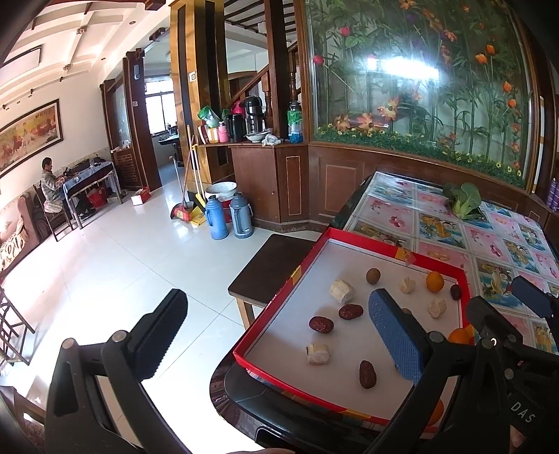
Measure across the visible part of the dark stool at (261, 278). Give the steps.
Real size ≈ 34.2 cm
Opposite edges: (238, 307), (295, 237)
Size in pixels = √((295 − 238)² + (307 − 237)²) = 90 px
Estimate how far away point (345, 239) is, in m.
0.353
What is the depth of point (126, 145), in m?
2.841
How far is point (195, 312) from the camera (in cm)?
113.2
